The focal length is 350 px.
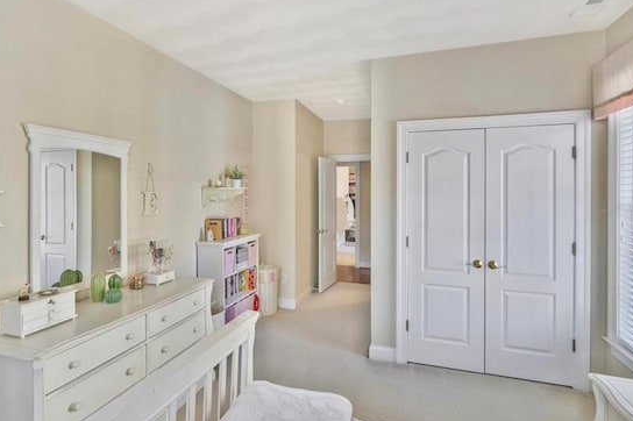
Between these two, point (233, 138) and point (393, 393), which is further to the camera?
point (233, 138)

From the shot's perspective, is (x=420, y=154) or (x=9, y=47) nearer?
(x=9, y=47)

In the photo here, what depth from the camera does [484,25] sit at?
2522mm

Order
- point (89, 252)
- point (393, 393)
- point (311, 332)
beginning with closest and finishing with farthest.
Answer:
point (89, 252) → point (393, 393) → point (311, 332)

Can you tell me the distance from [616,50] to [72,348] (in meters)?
3.76

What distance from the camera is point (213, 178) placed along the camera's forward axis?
12.0 feet

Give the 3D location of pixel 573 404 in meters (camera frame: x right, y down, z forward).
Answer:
(1.78, 1.35, 2.60)

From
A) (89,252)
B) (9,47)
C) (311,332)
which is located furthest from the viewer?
(311,332)

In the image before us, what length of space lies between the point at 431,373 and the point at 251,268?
2133 millimetres

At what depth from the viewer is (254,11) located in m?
2.22

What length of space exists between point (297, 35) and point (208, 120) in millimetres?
1416

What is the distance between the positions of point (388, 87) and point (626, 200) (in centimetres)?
188

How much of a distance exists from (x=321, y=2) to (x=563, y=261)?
2583 millimetres

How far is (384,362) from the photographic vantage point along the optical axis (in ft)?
10.3

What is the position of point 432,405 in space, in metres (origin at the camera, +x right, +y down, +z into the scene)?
(0.80, 1.36, 2.54)

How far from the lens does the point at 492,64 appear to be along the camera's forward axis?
2.87 metres

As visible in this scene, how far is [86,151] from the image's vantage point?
7.17 feet

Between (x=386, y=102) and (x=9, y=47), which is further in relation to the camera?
(x=386, y=102)

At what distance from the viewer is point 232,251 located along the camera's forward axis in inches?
141

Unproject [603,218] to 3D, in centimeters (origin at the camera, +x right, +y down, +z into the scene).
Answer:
(209, 5, 269)

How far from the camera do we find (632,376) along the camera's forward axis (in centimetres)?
239

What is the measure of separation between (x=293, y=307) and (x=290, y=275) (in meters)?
0.42

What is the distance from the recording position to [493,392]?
272cm
